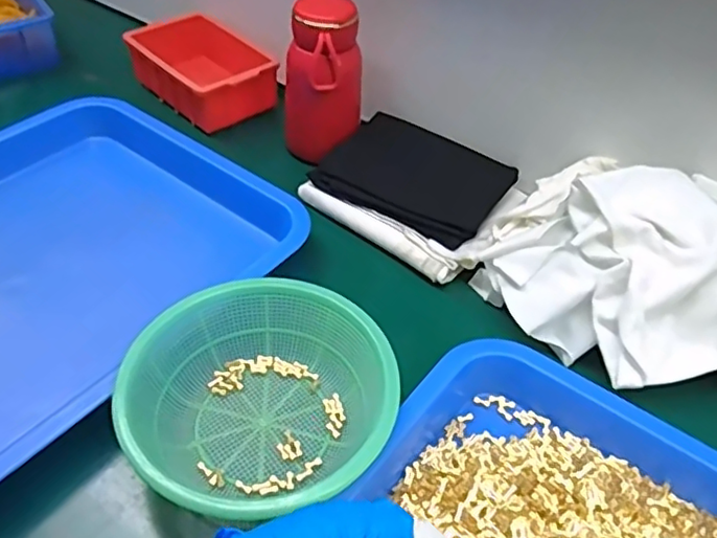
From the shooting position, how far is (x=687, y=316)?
1.417ft

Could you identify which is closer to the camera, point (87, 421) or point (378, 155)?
point (87, 421)

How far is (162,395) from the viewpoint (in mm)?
402

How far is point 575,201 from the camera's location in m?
0.450

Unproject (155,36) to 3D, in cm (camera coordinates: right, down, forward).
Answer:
(-22.4, -25.6, 69.7)

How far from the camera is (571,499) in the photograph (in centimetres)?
35.0

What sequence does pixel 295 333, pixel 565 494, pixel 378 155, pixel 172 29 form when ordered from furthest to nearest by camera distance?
pixel 172 29 → pixel 378 155 → pixel 295 333 → pixel 565 494

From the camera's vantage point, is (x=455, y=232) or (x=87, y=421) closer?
(x=87, y=421)

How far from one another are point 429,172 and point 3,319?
36.9cm

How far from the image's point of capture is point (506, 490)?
1.172 ft

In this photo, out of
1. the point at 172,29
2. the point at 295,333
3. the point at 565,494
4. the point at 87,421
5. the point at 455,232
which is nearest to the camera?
the point at 565,494

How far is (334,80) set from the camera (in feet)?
1.820

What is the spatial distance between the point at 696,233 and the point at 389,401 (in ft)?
0.792

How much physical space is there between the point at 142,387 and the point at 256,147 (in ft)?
1.248

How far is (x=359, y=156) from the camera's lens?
588mm

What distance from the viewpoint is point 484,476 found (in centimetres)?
36.9

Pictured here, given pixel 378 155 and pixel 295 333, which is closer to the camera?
pixel 295 333

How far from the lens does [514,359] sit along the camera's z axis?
0.424 metres

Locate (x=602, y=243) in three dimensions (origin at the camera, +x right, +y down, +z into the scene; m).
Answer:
(0.171, -0.018, 0.444)

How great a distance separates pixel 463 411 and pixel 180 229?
0.282m

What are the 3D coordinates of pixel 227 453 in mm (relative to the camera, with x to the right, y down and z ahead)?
(-82, 115, 396)

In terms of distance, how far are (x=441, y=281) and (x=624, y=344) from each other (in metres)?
0.145
